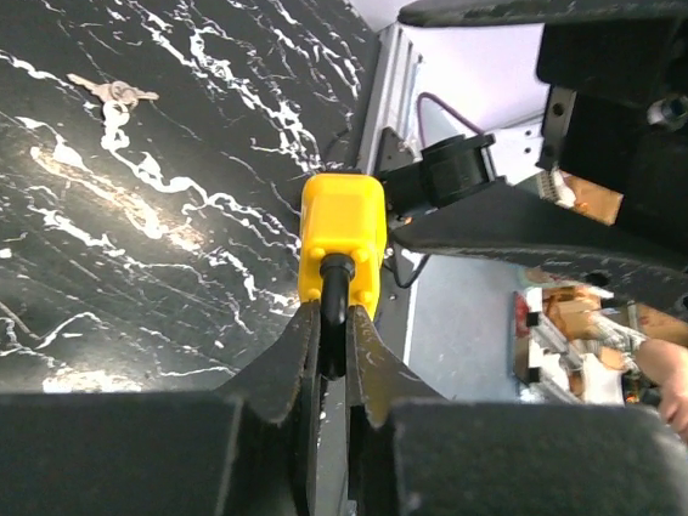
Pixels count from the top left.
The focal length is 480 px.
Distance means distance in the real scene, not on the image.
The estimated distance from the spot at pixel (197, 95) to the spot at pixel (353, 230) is 34.0 centimetres.
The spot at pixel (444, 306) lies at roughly 68.6 centimetres from the camera.
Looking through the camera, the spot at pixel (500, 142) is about 51.0 centimetres away.
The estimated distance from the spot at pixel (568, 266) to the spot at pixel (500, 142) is 35.5 centimetres.
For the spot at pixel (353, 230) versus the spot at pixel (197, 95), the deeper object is the spot at pixel (197, 95).
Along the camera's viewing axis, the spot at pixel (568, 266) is 18.9 centimetres out.
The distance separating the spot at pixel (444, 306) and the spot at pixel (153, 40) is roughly 49.2 centimetres.
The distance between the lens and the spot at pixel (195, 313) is 38.0 centimetres.
